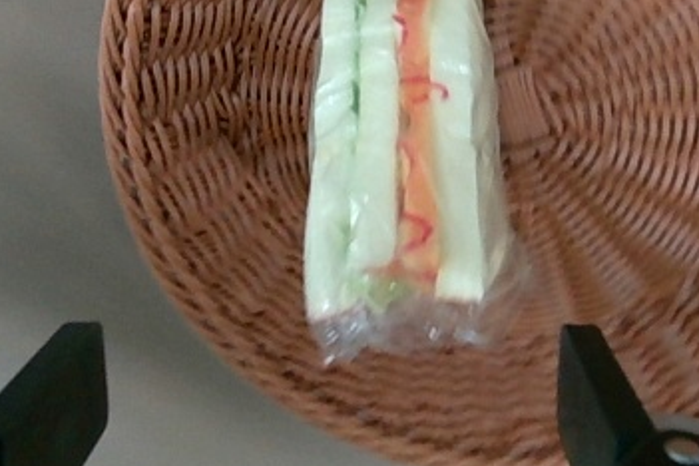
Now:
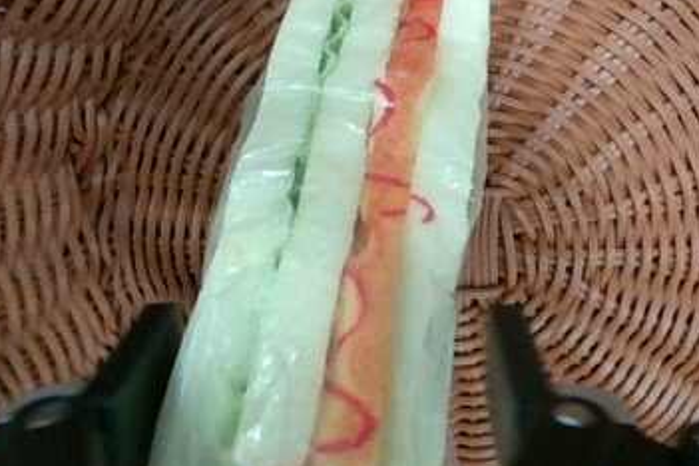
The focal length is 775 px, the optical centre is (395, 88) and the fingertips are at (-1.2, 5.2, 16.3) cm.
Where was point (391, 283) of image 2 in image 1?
[425, 144]
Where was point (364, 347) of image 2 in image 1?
[416, 186]
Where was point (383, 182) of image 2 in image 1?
[411, 81]
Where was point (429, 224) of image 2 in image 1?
[446, 100]
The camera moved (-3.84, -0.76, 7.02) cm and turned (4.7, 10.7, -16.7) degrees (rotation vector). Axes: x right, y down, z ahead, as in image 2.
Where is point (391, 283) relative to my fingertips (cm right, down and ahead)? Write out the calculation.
Match in image 1: (425, 144)
Lens distortion: small
Without the rotation = (425, 144) rotated by (-4.7, -10.7, 16.7) degrees = (254, 194)
Disparity in x = 254 − 391 = -137 px
Pixels from centre = 254 − 395 = -141 px
Depth = (focal length × move right − pixels from centre × move ahead) ÷ disparity = (775 × (-3.84) − (-141) × 7.02) ÷ (-137) = (-2976 − (-989.82)) ÷ (-137) = -1986.18 ÷ (-137) = 14.5 cm
Right of the camera = (x − centre x) × depth ÷ focal length = (391 − 395) × 14.5 ÷ 775 = -0.1 cm
Down from the camera = (y − centre y) × depth ÷ focal length = (283 − 88) × 14.5 ÷ 775 = 3.6 cm
From the fingertips = (right, down, depth) − fingertips = (-0.1, 3.6, 14.5) − (-1.2, 5.2, 16.3) = (1.1, -1.6, -1.8) cm
Would the fingertips close on that exact spot? no
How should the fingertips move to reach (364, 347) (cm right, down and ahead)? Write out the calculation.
Match in image 1: (416, 186)
Lens distortion: small
Without the rotation = (416, 186) rotated by (-4.7, -10.7, 16.7) degrees = (232, 233)
Disparity in x = 232 − 364 = -132 px
Pixels from centre = 232 − 395 = -163 px
Depth = (focal length × move right − pixels from centre × move ahead) ÷ disparity = (775 × (-3.84) − (-163) × 7.02) ÷ (-132) = (-2976 − (-1144.26)) ÷ (-132) = -1831.74 ÷ (-132) = 13.9 cm
Right of the camera = (x − centre x) × depth ÷ focal length = (364 − 395) × 13.9 ÷ 775 = -0.6 cm
Down from the camera = (y − centre y) × depth ÷ focal length = (347 − 88) × 13.9 ÷ 775 = 4.6 cm
From the fingertips = (right, down, depth) − fingertips = (-0.6, 4.6, 13.9) − (-1.2, 5.2, 16.3) = (0.6, -0.6, -2.4) cm
Would the fingertips close on that exact spot? yes
